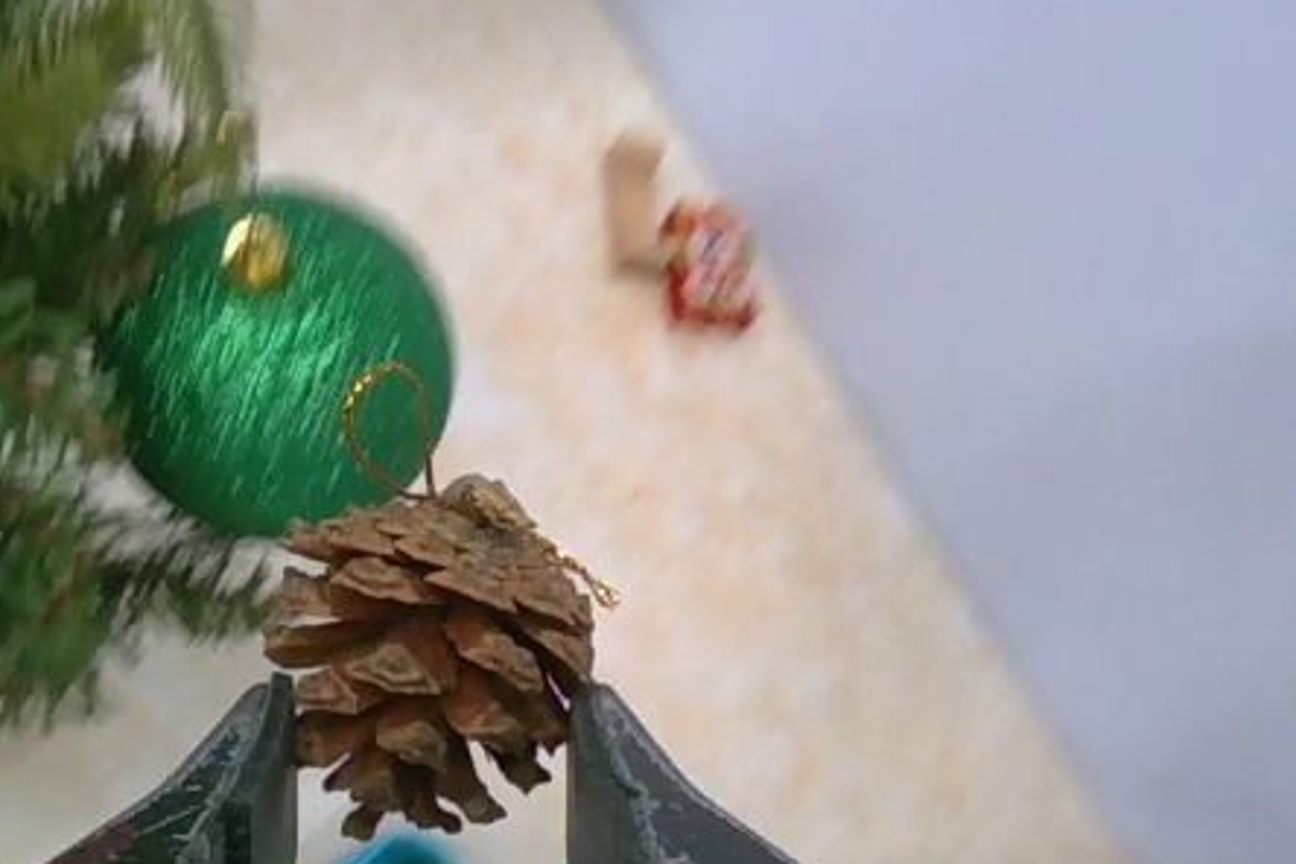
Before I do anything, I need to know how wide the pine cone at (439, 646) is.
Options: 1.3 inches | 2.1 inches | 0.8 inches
1.3 inches
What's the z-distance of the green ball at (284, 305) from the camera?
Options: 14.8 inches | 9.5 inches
9.5 inches
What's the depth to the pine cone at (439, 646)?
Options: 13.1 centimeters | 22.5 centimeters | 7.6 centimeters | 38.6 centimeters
13.1 centimeters
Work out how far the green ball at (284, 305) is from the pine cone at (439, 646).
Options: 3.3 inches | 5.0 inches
5.0 inches
